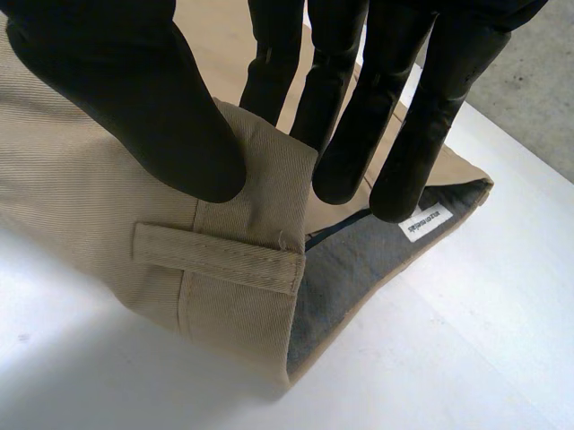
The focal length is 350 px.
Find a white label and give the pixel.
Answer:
(423, 219)

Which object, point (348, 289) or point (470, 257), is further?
point (470, 257)

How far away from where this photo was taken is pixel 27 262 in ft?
0.45

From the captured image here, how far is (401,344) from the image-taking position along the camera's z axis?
191 millimetres

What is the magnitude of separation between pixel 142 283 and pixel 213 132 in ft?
0.26

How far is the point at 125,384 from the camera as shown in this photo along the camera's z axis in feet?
0.41

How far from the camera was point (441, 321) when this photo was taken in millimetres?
217

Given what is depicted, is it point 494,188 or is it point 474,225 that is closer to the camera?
point 474,225

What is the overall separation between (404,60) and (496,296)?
0.22 m

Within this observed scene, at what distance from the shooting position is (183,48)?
0.07 metres

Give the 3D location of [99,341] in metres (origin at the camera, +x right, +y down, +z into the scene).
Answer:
(-0.069, 0.048, 0.131)

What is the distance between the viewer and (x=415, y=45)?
112 millimetres

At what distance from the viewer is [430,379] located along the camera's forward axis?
18.5 centimetres

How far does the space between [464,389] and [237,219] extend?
0.17 metres

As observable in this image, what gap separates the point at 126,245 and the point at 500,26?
135 millimetres

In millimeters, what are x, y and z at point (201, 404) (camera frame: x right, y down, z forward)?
(-31, 73, 132)

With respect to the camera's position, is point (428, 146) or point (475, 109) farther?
point (475, 109)

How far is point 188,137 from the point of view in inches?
3.01
